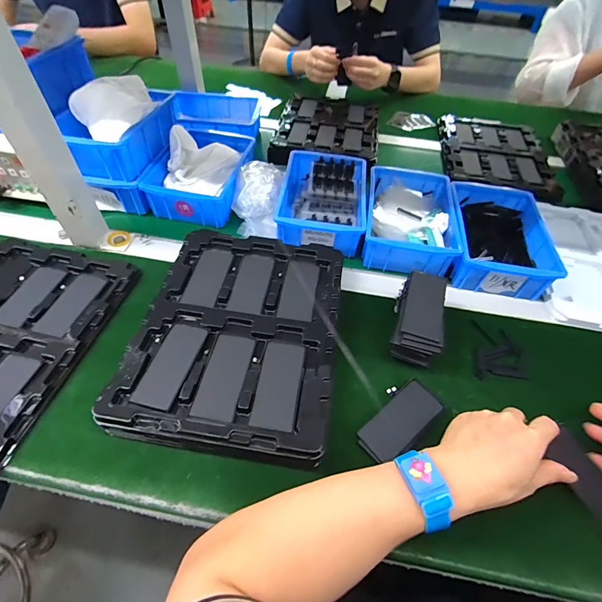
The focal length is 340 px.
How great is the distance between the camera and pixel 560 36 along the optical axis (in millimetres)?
1017

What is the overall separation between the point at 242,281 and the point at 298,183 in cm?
28.4

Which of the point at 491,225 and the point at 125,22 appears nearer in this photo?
the point at 491,225

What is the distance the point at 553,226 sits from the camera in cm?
64.5

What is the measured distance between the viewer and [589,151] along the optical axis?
76.5cm

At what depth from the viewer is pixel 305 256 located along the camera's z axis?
0.48 meters

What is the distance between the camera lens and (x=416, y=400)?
0.39 meters

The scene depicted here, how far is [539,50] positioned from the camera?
1087mm

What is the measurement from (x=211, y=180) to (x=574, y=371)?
61.3 cm

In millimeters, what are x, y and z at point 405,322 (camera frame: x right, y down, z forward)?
(120, 25, 399)

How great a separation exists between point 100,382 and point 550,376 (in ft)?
1.76

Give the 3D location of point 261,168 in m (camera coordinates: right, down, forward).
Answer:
(-0.065, -0.215, 0.560)

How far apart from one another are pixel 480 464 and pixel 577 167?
0.74 meters

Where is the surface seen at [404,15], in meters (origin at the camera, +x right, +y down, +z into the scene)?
(0.308, -0.851, 1.026)

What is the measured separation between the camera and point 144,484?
12.86 inches

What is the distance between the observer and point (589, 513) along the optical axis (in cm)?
32.5

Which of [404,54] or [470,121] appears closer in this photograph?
[470,121]

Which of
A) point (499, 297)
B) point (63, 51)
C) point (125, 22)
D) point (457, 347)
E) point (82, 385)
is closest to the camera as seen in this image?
point (82, 385)

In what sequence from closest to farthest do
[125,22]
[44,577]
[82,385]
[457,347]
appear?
[82,385]
[457,347]
[44,577]
[125,22]

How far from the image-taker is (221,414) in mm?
334

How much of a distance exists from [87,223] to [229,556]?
0.46 m

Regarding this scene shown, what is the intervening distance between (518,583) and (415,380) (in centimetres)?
19.1
